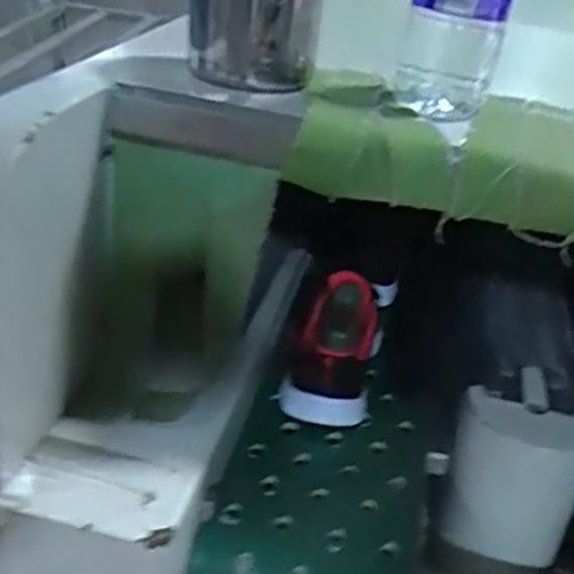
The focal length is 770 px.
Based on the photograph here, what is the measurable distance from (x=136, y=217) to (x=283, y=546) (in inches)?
9.10

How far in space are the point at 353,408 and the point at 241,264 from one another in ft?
0.548

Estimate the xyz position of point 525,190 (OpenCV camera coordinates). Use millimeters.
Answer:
(134, -54, 431)

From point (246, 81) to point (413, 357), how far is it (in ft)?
1.064

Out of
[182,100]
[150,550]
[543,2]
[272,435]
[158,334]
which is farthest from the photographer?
[543,2]

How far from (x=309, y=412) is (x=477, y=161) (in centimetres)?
25.1

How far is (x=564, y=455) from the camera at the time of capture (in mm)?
554

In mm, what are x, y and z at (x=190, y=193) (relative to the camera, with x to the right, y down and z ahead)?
(-61, -59, 486)

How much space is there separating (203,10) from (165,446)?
0.281 metres

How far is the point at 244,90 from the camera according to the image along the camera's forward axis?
0.485 meters

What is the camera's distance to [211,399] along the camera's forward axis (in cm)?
51.5

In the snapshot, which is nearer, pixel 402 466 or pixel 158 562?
pixel 158 562

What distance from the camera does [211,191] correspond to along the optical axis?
48.2 cm

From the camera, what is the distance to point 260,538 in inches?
19.72

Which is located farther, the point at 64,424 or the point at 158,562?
the point at 64,424

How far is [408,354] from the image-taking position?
2.371 feet

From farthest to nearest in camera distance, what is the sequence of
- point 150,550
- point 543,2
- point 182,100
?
point 543,2 > point 182,100 > point 150,550

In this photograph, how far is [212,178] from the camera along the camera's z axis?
0.482m

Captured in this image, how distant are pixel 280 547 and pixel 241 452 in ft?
0.281

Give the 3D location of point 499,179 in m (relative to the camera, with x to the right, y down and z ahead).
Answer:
(0.119, -0.060, 0.429)

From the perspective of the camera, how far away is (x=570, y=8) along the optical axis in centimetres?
121.1

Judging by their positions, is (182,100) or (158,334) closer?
(182,100)

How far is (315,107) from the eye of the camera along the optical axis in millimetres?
436
